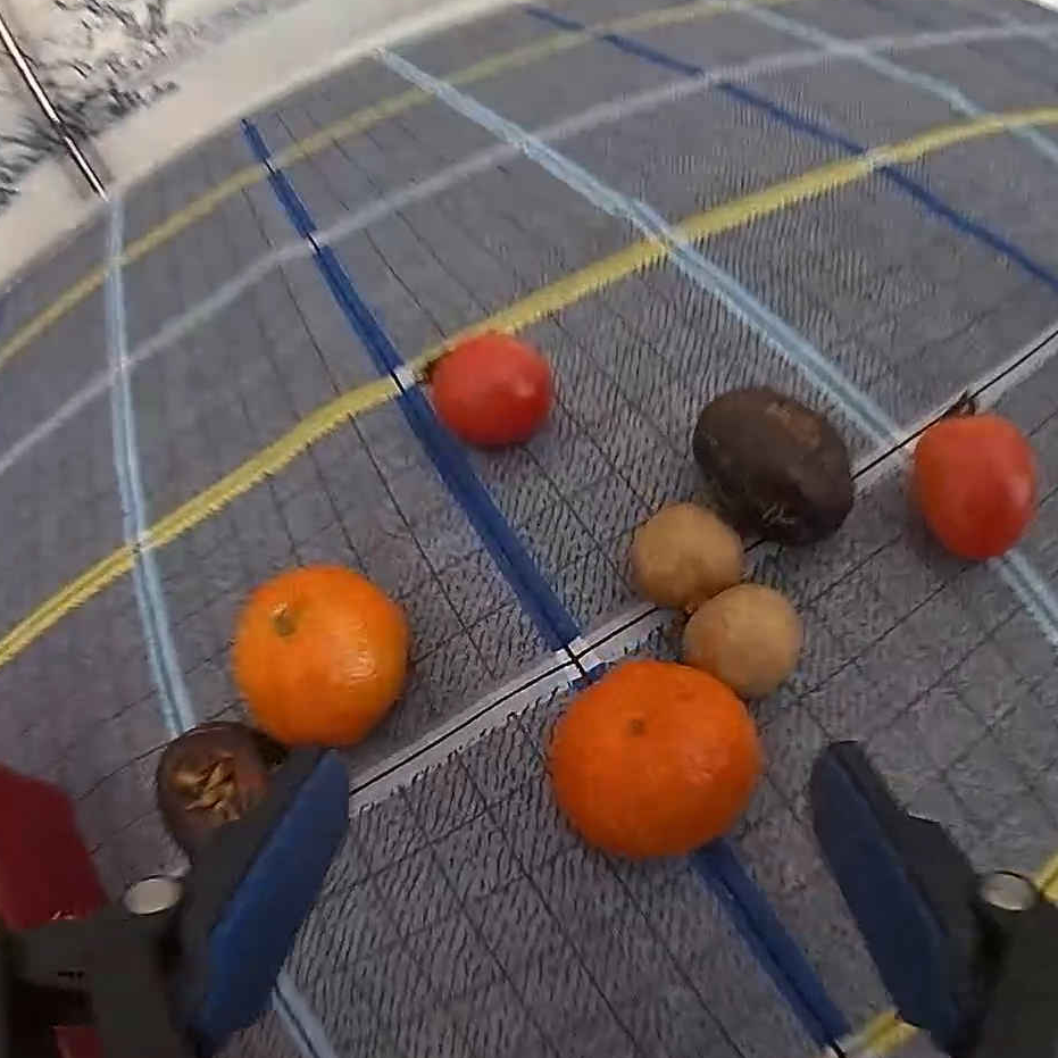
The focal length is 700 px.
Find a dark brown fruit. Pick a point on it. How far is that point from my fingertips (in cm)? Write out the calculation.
Where the fingertips would meet: pixel (580, 747), depth ≈ 13.1 cm
Dark brown fruit: pixel (771, 456), depth ≈ 14.3 cm
Ahead = object depth − fingertip depth = 14.3 − 13.1 = 1.2 cm
Right of the fingertips ≈ 4.0 cm
Down from the fingertips ≈ -5.8 cm
Total distance = √(ahead² + right² + down²) = √(1.2² + 4.0² + (-5.8)²) = 7.1 cm
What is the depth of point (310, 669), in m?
0.136
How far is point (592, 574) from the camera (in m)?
0.169
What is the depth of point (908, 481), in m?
0.169
